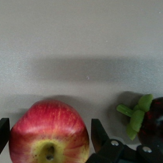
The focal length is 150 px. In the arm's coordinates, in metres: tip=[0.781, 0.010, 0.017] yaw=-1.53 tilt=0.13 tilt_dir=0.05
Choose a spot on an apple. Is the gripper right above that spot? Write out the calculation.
Apple: at (49, 132)
Spot straight below the gripper: (50, 128)
Offset right in the picture ≈ 0.002 m
Offset up in the picture ≈ 0.012 m (measured parallel to the ground, though from here the point appears below the landing spot)
Picture right, in the arm's axes = (cos(yaw), sin(yaw)) = (cos(-1.53), sin(-1.53)) = (0.041, -0.999)
Picture up, in the arm's axes = (-sin(yaw), cos(yaw)) = (0.999, 0.041)
Move = offset right × picture right + offset up × picture up = 0.002 × (0.041, -0.999) + 0.012 × (0.999, 0.041) = (0.012, -0.002) m
New position = tip + move = (0.781, 0.010) + (0.012, -0.002) = (0.793, 0.008) m
Length of the move = √(0.012² + (-0.002)²) = 0.012 m
Lined up (within 0.02 m)? 0.012 < 0.02, so yes
